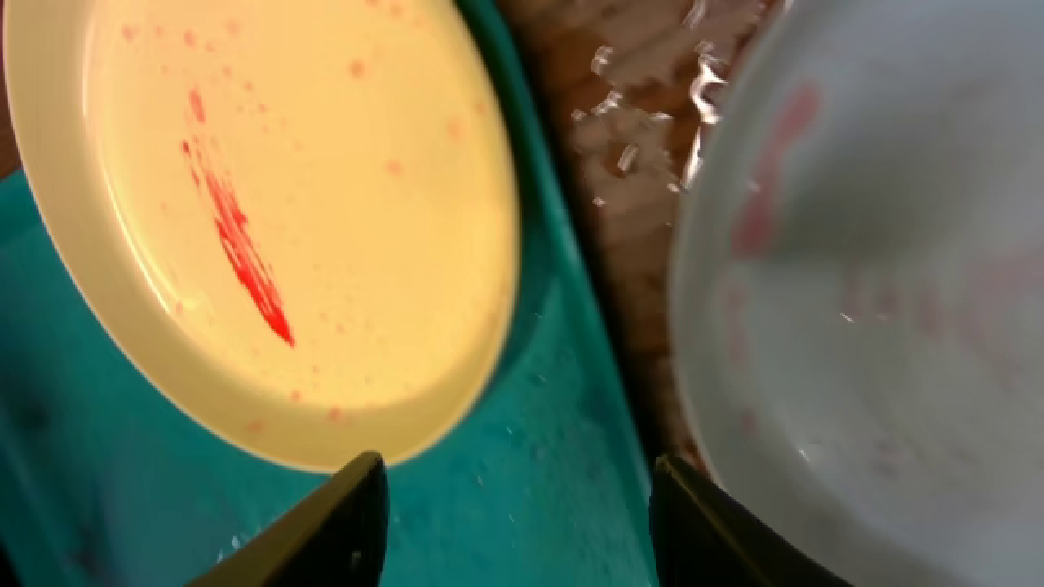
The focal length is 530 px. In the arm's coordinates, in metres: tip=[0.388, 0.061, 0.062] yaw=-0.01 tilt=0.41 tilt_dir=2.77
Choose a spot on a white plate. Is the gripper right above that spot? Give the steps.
White plate: at (857, 287)
Where the gripper would land: (605, 351)
Offset right in the image ≈ 0.060 m
Offset up in the image ≈ 0.027 m
Image right, in the arm's axes = (cos(yaw), sin(yaw)) = (cos(-0.01), sin(-0.01)) = (1.000, -0.010)
Image up, in the arm's axes = (-sin(yaw), cos(yaw)) = (0.010, 1.000)
Move = offset right * image right + offset up * image up = 0.060 * (1.000, -0.010) + 0.027 * (0.010, 1.000) = (0.060, 0.026) m
New position = tip + move = (0.388, 0.061) + (0.060, 0.026) = (0.448, 0.087) m
Distance to move = sqrt(0.060^2 + 0.026^2) = 0.065 m
Lined up (within 0.02 m)? 0.065 >= 0.02, so no
